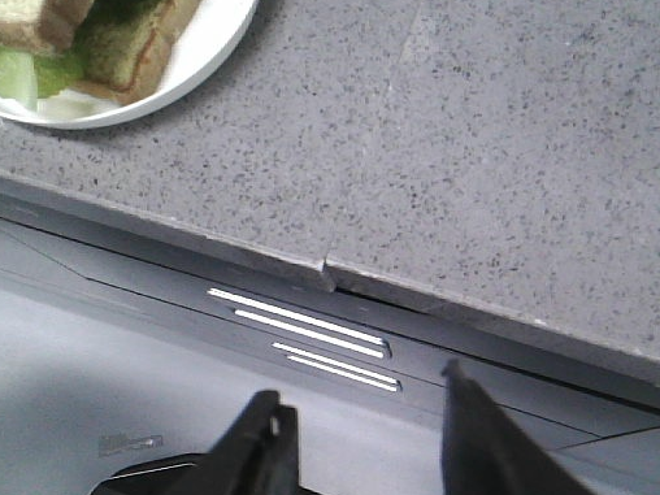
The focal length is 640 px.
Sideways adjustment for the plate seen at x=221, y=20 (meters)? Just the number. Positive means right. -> -0.072
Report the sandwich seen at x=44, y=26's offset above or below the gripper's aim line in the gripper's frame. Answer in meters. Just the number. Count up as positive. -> 0.067
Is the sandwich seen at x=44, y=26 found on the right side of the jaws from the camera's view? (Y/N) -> N
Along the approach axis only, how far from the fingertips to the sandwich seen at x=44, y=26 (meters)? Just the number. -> 0.171
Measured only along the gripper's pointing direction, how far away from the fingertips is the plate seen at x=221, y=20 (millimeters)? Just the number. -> 247
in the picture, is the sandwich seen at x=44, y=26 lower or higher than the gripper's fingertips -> higher
